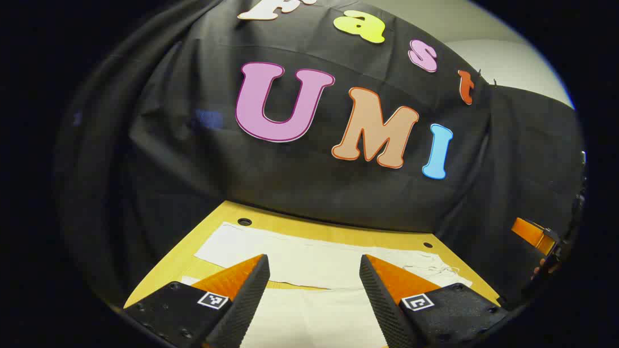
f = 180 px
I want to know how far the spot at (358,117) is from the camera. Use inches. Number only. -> 24.3
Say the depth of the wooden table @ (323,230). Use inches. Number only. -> 26.4
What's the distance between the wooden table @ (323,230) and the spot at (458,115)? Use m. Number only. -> 0.876
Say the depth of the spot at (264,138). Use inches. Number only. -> 25.1
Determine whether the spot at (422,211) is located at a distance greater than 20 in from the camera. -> yes
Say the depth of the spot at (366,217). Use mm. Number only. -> 754
